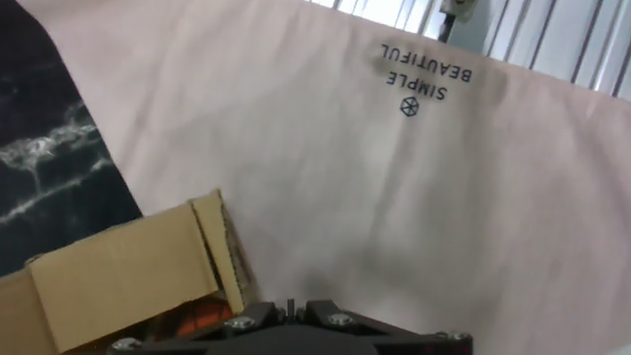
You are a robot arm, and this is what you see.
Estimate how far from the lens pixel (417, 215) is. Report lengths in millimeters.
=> That's 454 mm.
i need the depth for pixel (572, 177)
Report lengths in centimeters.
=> Approximately 45.7 cm.
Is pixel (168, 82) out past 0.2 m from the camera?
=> yep
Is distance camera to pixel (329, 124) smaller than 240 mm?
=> nope
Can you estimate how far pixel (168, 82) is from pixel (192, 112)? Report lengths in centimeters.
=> They're about 3.4 cm apart.
